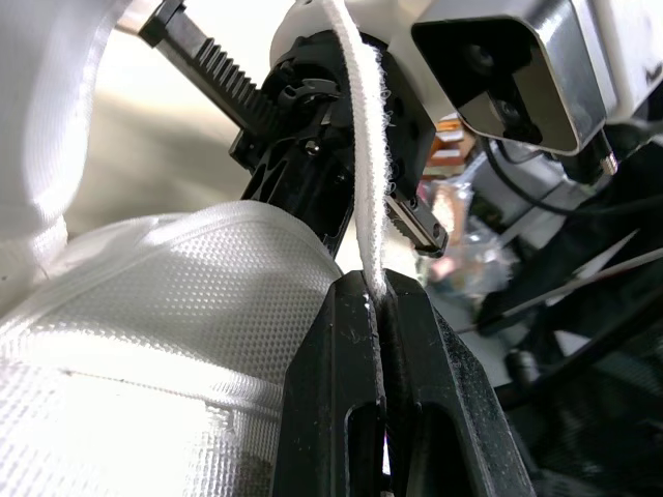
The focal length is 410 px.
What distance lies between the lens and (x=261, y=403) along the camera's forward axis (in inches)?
3.01

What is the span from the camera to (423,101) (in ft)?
0.433

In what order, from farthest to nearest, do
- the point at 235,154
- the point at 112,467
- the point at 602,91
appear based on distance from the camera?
1. the point at 235,154
2. the point at 602,91
3. the point at 112,467

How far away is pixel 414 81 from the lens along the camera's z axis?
0.127 metres

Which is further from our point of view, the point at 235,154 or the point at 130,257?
the point at 235,154

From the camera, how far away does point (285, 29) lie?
0.453 ft

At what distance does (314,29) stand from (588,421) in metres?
0.535

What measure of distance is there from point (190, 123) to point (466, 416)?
19.6cm

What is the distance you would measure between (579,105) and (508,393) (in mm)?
537

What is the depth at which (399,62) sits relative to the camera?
0.124 metres

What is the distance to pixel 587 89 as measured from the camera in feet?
0.283

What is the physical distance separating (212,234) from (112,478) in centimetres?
5.0

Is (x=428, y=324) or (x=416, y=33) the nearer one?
(x=428, y=324)

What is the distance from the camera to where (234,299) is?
3.52 inches

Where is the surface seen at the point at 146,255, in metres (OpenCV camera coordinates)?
(-0.039, 0.001, 0.085)

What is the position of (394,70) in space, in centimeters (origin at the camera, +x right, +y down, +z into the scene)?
(1.8, -5.4, 12.2)

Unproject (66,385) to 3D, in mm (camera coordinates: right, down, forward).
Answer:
(-44, 22, 66)

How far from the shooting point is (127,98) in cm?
19.1

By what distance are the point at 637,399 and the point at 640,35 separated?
1.580ft

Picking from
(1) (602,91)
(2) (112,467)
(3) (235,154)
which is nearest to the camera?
(2) (112,467)

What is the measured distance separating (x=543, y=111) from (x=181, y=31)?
95 mm

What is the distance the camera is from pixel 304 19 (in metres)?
0.132

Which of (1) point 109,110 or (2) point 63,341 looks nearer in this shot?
(2) point 63,341
